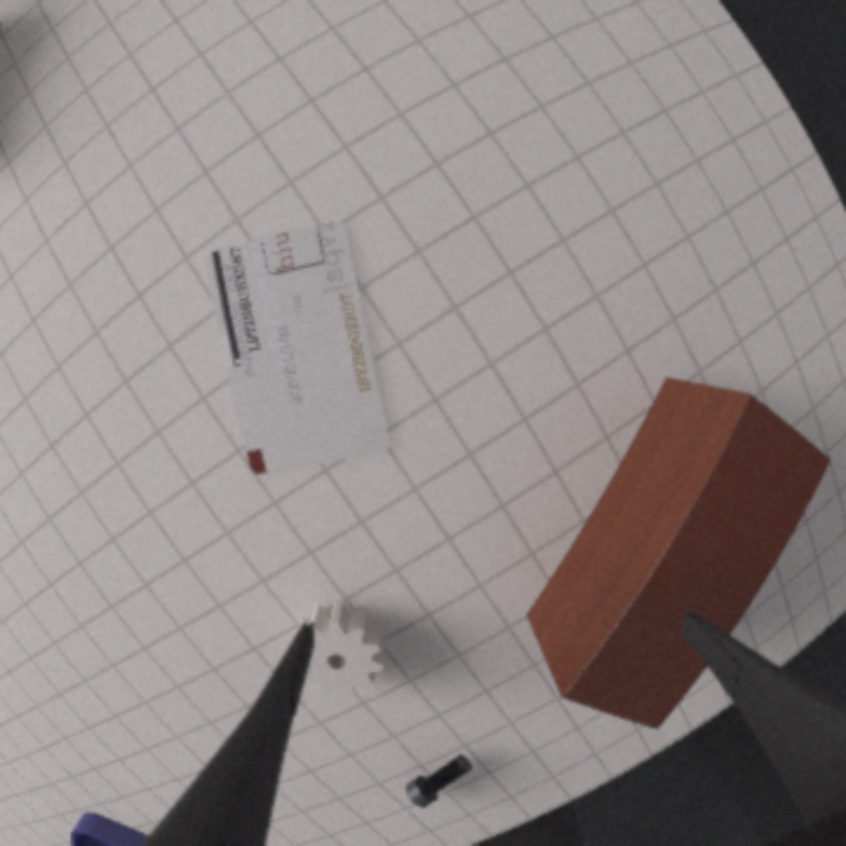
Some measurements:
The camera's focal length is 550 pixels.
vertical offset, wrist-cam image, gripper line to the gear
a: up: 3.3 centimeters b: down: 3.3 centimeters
b

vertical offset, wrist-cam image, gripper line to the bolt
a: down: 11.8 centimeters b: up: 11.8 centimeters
a

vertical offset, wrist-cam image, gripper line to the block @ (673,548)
Up: 2.0 centimeters.

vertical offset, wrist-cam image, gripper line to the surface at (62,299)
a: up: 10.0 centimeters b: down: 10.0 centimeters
a

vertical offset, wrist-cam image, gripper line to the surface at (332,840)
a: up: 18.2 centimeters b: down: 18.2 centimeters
b

